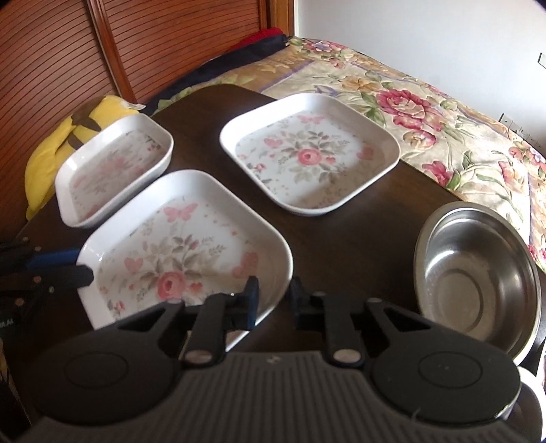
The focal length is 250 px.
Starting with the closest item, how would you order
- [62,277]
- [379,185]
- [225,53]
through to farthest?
1. [62,277]
2. [379,185]
3. [225,53]

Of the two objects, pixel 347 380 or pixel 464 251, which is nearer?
pixel 347 380

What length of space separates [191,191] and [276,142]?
99 mm

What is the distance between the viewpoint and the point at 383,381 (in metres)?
0.045

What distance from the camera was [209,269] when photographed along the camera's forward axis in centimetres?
16.4

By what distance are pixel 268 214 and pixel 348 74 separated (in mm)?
915

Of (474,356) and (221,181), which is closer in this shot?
(474,356)

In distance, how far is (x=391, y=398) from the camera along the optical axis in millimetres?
39

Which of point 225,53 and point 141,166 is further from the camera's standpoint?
point 225,53

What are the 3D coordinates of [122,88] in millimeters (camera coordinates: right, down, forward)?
(-478, -428, 600)

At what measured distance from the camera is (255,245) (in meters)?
0.171

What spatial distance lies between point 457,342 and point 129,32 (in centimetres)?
90.0

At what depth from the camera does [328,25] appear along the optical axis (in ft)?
4.791

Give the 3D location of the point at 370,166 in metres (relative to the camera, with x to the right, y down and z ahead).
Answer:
(0.090, -0.056, 0.224)

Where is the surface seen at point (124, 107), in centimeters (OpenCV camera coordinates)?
(-35.6, -27.7, 47.1)

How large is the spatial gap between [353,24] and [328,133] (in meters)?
1.820

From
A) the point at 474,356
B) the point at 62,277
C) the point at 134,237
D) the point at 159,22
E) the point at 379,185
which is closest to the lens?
the point at 474,356

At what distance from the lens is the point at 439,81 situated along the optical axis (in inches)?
49.91

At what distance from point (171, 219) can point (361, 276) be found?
155 millimetres

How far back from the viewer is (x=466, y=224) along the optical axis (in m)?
0.150

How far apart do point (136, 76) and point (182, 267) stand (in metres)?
0.781

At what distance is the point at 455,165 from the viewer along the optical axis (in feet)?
1.945

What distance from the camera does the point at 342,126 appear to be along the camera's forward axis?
0.257 metres
